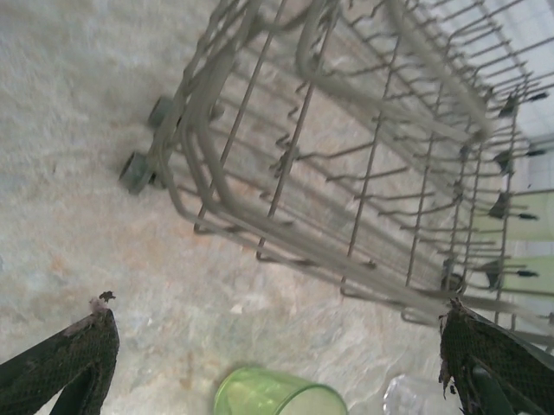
Relative to the gripper's fingertips, the green cup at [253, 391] is positioned 1.9 centimetres to the left, 17.0 centimetres down and 9.5 centimetres forward.
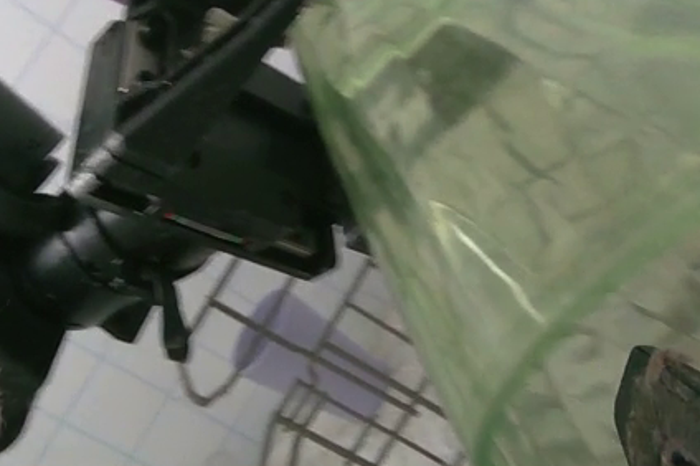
Relative to the gripper's fingertips, the smooth green cup is positioned 3.4 centimetres to the right, 3.7 centimetres up and 0.7 centimetres forward.
